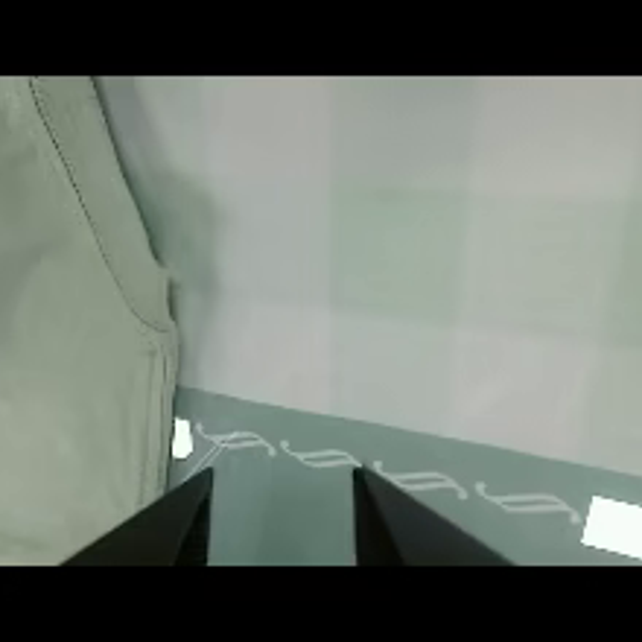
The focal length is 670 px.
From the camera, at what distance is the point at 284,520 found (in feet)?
0.870

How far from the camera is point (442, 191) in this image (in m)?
0.197

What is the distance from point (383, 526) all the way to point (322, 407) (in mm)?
85

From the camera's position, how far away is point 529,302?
7.93 inches

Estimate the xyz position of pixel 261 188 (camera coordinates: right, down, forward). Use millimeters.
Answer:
(-19, -42, 214)

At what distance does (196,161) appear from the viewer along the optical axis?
0.712ft

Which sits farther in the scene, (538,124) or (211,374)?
(211,374)

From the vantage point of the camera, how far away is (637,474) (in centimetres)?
21.2

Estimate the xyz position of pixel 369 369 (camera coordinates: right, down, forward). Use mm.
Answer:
(16, 16, 228)

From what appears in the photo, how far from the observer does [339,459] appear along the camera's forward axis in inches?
9.67

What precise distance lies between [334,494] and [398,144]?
0.131 metres

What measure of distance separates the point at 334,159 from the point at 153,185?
0.065 m

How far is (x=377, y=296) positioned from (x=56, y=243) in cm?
12.4

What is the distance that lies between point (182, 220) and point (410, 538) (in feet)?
0.441

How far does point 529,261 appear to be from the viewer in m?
0.197

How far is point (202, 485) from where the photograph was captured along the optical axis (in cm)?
17.5

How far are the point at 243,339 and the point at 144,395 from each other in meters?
0.056

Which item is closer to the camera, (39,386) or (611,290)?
(611,290)

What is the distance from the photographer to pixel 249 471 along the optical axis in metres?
0.262

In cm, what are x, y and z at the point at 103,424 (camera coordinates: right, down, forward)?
(-9.3, 4.4, 27.8)
